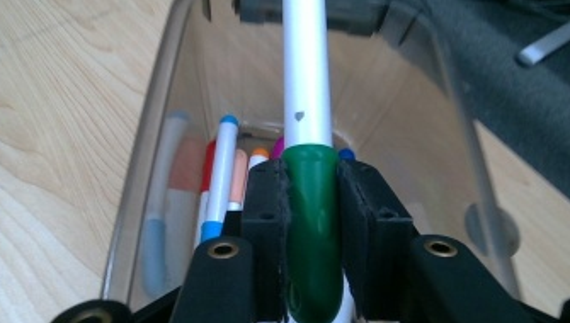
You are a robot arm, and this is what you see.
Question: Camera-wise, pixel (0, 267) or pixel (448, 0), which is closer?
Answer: pixel (0, 267)

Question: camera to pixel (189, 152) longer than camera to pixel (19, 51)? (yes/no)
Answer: No.

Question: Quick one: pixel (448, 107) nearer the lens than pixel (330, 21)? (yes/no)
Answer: Yes.

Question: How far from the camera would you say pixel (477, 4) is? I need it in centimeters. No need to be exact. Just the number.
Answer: 154

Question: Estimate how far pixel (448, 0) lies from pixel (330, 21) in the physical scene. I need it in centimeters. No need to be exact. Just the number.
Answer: 154

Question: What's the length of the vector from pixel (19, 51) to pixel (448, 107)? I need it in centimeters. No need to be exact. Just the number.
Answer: 36

